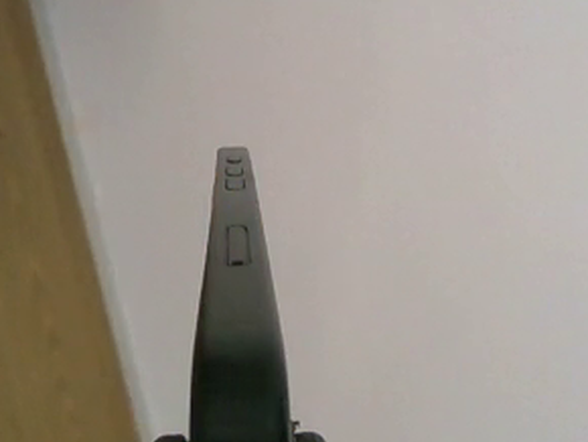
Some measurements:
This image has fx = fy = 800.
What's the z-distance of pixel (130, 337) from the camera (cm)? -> Around 56 cm.
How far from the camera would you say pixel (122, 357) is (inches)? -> Around 22 in.
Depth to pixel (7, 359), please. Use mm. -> Around 445 mm.
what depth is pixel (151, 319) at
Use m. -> Around 0.57 m.
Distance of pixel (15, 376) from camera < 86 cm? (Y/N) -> Y.
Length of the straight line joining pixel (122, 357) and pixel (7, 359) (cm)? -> Around 11 cm.
